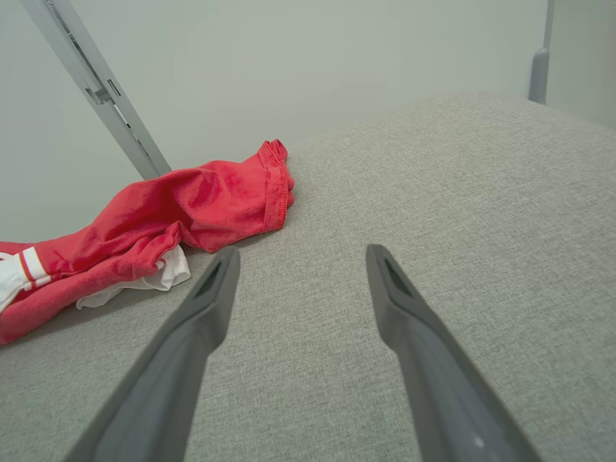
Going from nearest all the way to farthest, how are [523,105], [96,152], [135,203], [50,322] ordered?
1. [135,203]
2. [50,322]
3. [523,105]
4. [96,152]

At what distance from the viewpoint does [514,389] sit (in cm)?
15.5

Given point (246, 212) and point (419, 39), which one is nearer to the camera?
point (246, 212)

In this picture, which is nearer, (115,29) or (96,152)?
(115,29)

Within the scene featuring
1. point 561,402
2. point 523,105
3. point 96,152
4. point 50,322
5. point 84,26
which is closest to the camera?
point 561,402

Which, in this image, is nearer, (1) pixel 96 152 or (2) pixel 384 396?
(2) pixel 384 396

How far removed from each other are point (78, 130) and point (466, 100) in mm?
756

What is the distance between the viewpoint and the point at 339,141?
15.83 inches

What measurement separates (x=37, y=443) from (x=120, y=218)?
16.3 centimetres

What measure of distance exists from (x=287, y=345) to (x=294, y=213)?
0.132 m

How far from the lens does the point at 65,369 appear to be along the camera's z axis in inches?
8.94

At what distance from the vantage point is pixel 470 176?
0.274m

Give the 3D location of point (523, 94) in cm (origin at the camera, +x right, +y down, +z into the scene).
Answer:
(55.4, -35.0, 82.6)

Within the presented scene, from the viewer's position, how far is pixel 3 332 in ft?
0.817

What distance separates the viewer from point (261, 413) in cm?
17.4

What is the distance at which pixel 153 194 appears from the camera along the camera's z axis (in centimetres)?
25.2

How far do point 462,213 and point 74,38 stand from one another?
75.0 centimetres

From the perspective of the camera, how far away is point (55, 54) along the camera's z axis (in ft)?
1.904

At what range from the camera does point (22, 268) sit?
9.97 inches

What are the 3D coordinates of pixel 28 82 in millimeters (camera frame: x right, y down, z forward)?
(-569, -304, 595)

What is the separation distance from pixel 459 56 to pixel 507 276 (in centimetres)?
73.2

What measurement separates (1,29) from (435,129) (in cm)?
79.0

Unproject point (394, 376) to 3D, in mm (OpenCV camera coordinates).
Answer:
(46, 78, 171)
